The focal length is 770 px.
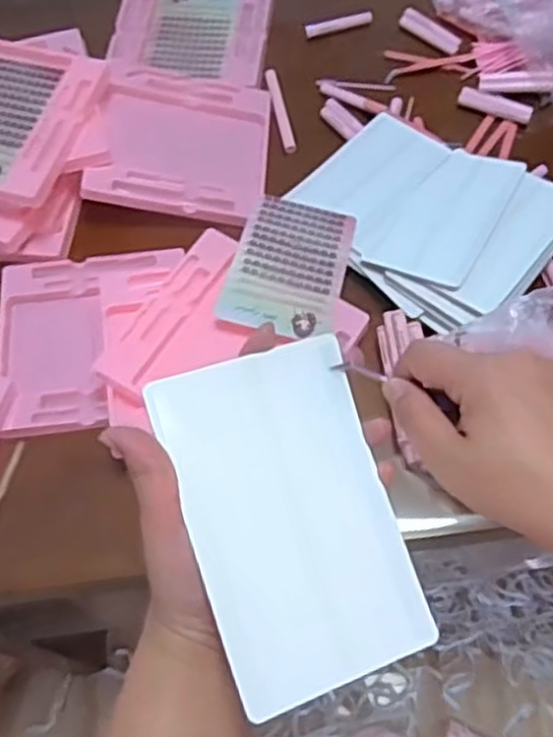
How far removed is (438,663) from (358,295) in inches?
35.34

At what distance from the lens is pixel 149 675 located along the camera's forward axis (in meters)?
0.38

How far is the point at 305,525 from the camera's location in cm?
39.5

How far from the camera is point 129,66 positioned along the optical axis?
93.1cm

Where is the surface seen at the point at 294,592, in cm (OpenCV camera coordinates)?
(0.9, 11.3, 38.4)

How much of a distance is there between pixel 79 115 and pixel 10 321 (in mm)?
226

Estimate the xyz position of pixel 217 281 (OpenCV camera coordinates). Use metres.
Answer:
(-0.056, -0.084, 0.751)

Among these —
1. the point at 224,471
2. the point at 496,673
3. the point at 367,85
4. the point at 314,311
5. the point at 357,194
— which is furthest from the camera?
the point at 496,673

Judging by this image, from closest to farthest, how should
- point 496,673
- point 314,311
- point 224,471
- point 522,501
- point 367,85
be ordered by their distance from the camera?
point 522,501, point 224,471, point 314,311, point 367,85, point 496,673

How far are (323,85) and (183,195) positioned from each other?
24.3cm

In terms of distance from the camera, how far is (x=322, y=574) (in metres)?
0.39

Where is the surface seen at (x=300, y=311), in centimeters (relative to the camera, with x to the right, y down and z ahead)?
(2.3, -5.4, 73.1)

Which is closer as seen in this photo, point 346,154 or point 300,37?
point 346,154

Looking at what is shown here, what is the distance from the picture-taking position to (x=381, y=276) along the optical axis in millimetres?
772

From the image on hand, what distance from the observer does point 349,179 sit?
84.2 centimetres

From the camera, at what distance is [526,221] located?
762 millimetres

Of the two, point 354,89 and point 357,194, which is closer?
point 357,194

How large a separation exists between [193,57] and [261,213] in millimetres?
297

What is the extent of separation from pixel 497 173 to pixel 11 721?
123.9 cm

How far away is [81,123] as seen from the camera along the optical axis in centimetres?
81.3

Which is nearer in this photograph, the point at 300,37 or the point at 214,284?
the point at 214,284

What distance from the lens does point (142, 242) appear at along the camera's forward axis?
876mm

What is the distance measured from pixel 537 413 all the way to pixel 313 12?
2.598ft
